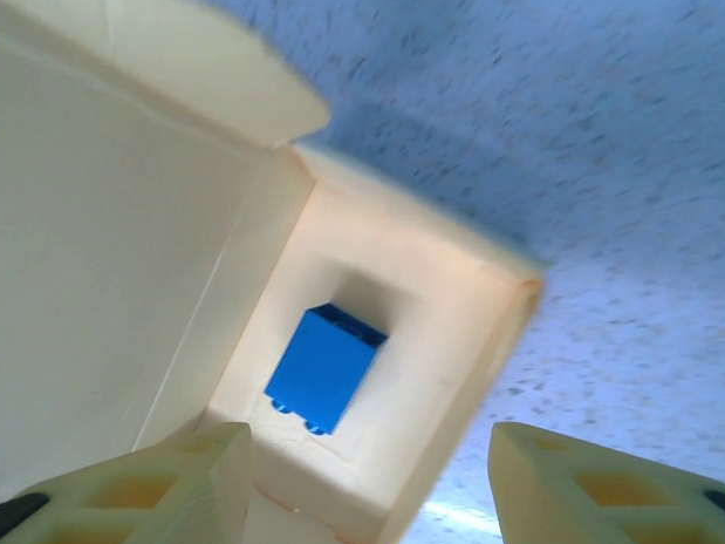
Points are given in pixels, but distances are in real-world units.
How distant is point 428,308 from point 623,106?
0.373ft

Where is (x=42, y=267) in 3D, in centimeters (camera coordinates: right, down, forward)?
(-7.6, -0.1, 10.7)

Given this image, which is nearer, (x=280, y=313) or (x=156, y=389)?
(x=156, y=389)

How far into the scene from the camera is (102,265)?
12.3 cm

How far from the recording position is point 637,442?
7.28 inches

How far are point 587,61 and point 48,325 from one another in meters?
0.209

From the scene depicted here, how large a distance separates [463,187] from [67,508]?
17.2 centimetres

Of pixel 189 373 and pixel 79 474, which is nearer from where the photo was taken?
pixel 79 474

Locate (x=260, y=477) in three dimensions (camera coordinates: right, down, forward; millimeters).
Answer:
(-48, 98, 216)

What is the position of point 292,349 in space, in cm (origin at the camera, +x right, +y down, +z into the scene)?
(-2.7, 3.0, 17.7)

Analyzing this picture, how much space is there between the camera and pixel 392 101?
20.0 centimetres

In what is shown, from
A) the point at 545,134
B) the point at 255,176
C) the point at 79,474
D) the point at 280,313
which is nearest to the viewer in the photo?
the point at 79,474

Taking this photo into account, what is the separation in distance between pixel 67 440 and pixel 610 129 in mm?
224

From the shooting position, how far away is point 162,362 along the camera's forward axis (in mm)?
169

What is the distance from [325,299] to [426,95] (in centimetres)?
9.9

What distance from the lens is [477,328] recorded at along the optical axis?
0.195 m

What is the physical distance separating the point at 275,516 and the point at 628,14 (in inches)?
10.33

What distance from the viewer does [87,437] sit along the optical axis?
14.8cm

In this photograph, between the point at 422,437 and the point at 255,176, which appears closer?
the point at 255,176

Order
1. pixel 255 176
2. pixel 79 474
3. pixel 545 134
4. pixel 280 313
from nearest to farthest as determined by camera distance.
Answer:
pixel 79 474
pixel 255 176
pixel 545 134
pixel 280 313

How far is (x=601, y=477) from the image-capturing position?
0.071 meters

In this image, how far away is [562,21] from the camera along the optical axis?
0.609 ft

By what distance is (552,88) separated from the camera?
0.614 ft
